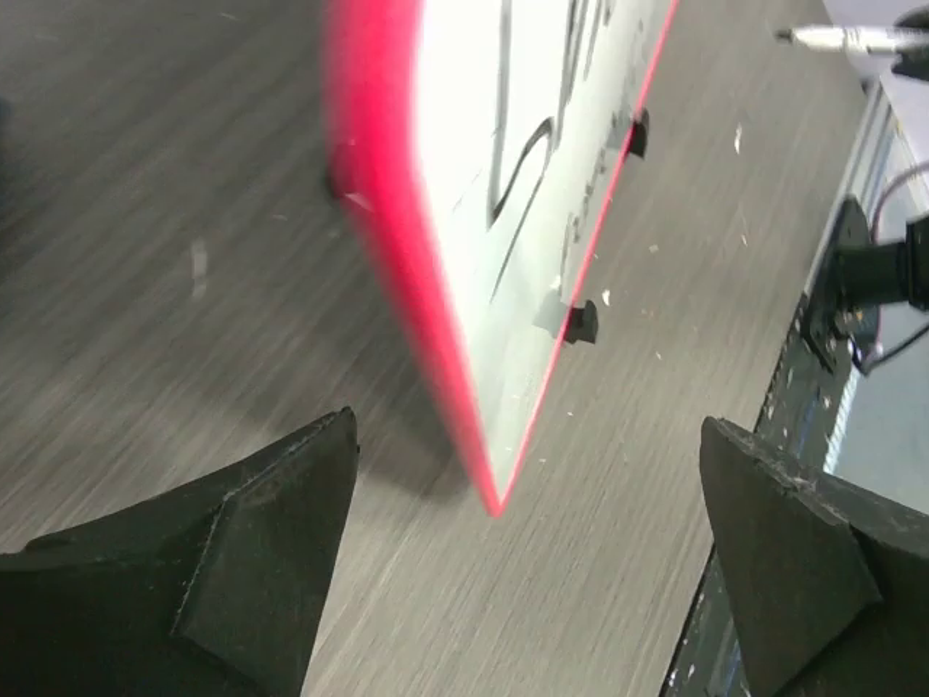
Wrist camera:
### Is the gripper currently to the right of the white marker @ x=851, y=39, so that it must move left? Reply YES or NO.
NO

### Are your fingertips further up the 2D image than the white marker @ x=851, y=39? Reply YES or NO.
NO

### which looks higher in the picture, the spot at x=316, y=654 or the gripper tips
the gripper tips

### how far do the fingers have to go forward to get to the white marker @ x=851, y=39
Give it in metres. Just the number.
0.189

